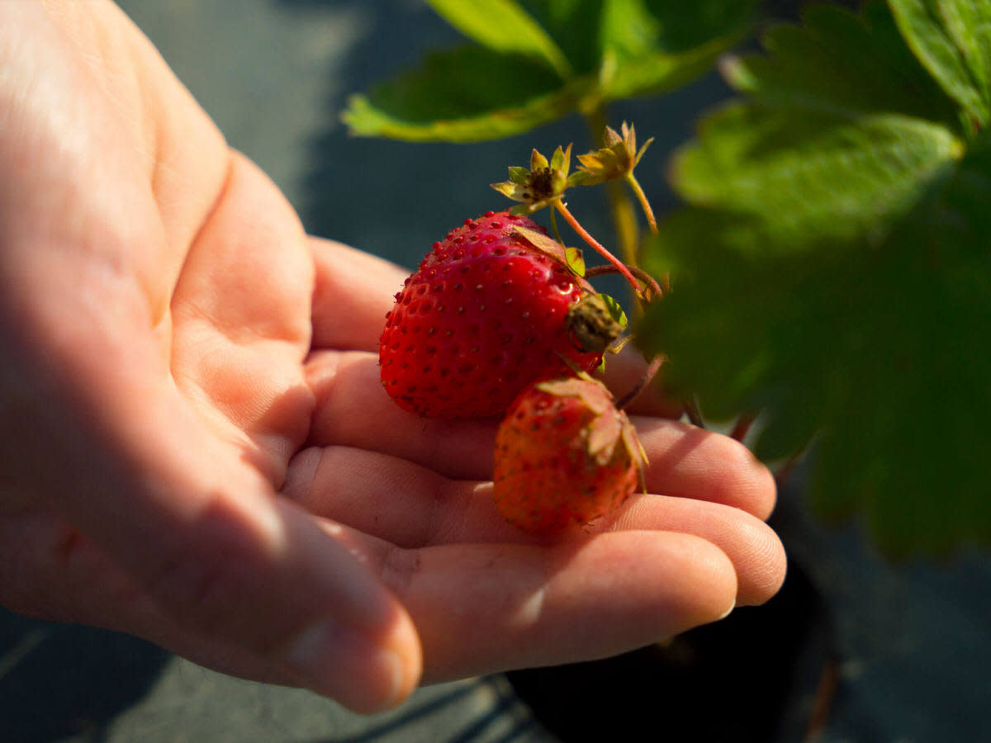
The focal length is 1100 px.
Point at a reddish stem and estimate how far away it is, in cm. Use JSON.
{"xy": [596, 244], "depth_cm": 16.6}
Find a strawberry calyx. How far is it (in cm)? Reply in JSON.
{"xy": [601, 419], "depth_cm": 15.6}
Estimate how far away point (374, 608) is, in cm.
13.9
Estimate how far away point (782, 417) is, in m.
0.135
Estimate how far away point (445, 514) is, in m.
0.180
